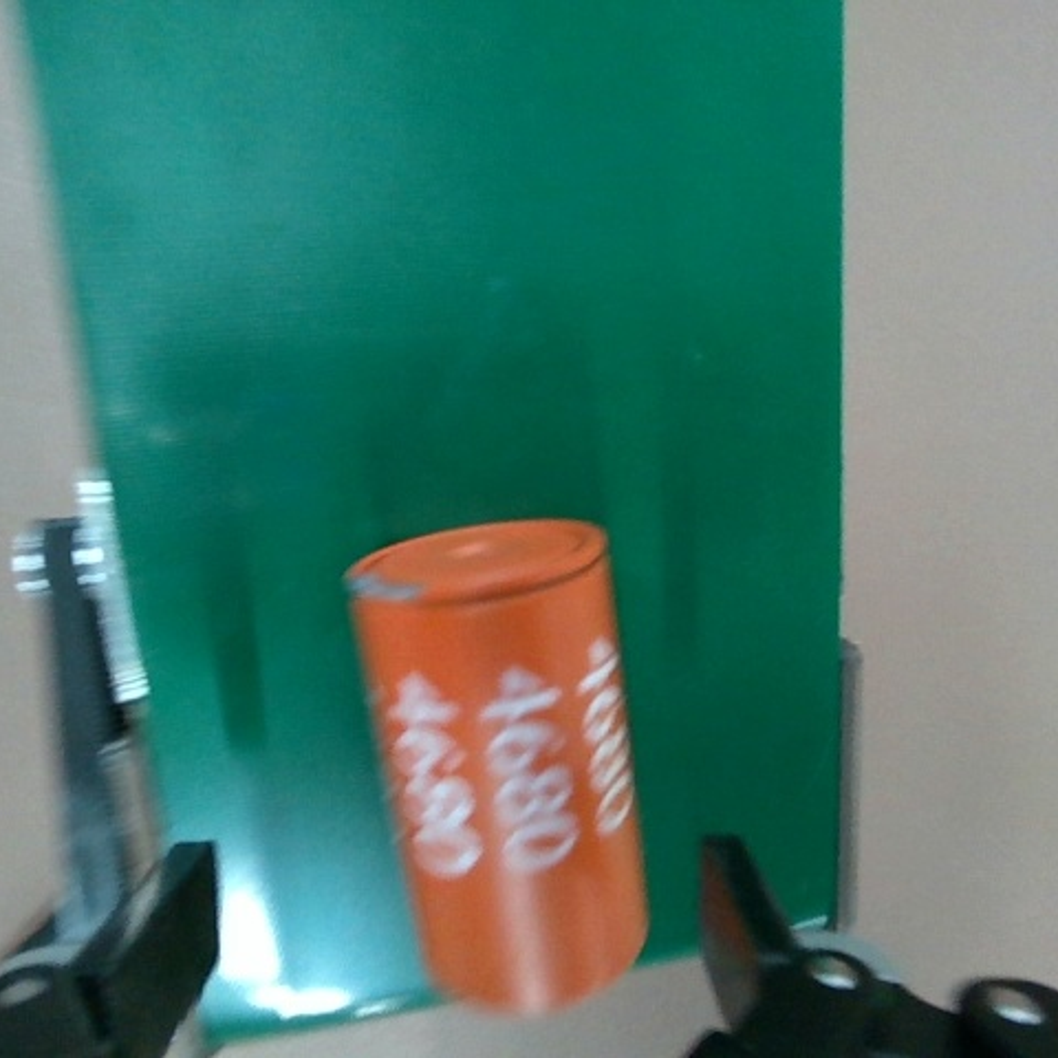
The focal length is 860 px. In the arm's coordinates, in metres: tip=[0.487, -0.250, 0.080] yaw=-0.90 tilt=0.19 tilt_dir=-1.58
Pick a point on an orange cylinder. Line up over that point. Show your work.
Orange cylinder: at (483, 622)
Going straight down, the gripper lands at: (464, 861)
Error right in the picture: about 0.003 m
Error up in the picture: about 0.054 m
Picture right, in the arm's axes = (cos(yaw), sin(yaw)) = (cos(-0.90), sin(-0.90)) = (0.622, -0.783)
Picture up, in the arm's axes = (-sin(yaw), cos(yaw)) = (0.783, 0.622)
Move = error right * picture right + error up * picture up = 0.003 * (0.622, -0.783) + 0.054 * (0.783, 0.622) = (0.044, 0.031) m
Target = tip + move = (0.487, -0.250) + (0.044, 0.031) = (0.531, -0.219) m
Distance to move = sqrt(0.044^2 + 0.031^2) = 0.054 m
Already lined up (within 0.02 m)? 0.054 >= 0.02, so no
